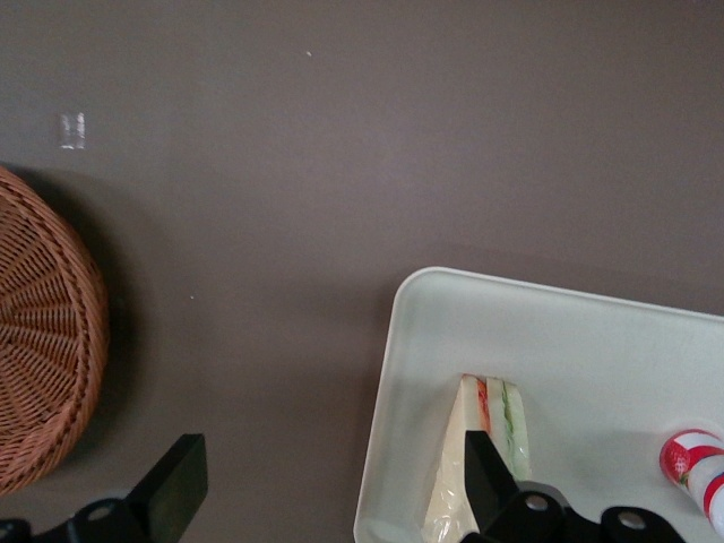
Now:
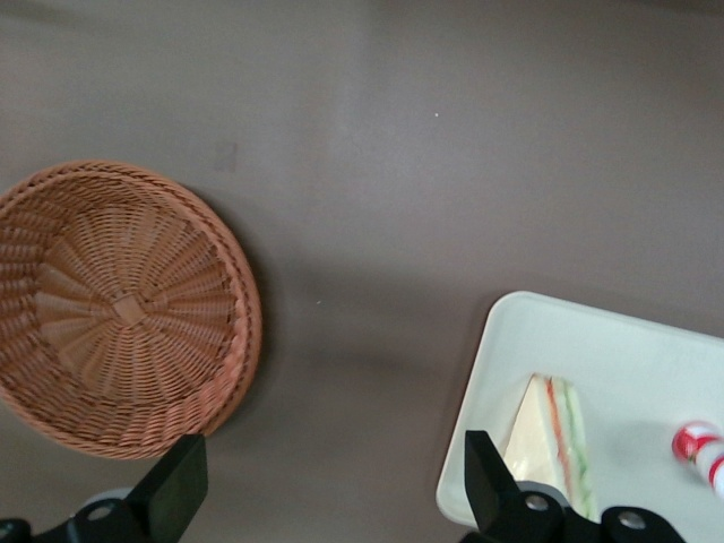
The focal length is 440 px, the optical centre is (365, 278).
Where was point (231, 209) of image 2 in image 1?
[81, 192]
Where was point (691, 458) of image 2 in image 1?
[683, 479]
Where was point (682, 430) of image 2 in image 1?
[671, 441]
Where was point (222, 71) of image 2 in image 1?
[53, 26]
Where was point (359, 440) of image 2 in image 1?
[255, 467]
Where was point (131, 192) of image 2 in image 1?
out of view
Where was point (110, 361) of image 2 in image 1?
out of view
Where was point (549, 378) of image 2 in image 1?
[483, 378]
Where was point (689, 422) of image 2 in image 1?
[680, 430]
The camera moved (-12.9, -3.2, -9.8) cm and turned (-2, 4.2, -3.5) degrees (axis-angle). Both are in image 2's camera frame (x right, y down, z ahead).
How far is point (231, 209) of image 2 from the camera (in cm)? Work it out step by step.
In image 1: (81, 192)
Lens distortion: small
Without the rotation = (81, 192) rotated by (2, -4.2, 3.5) degrees = (37, 152)
Parallax in x = 37 - 231 = -194 px
Pixels from centre = 37 - 365 = -328 px
Depth = (focal length * move right - pixels from centre * move ahead) / parallax = (440 * (-12.9) - (-328) * (-9.8)) / (-194) = (-5676 - 3214.4) / (-194) = -8890.4 / (-194) = 45.8 cm
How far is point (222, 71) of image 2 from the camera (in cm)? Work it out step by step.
In image 1: (53, 26)
Lens distortion: small
Without the rotation = (53, 26) rotated by (2, -4.2, 3.5) degrees = (12, -31)
Parallax in x = 12 - 222 = -210 px
Pixels from centre = 12 - 365 = -353 px
Depth = (focal length * move right - pixels from centre * move ahead) / parallax = (440 * (-12.9) - (-353) * (-9.8)) / (-210) = (-5676 - 3459.4) / (-210) = -9135.4 / (-210) = 43.5 cm
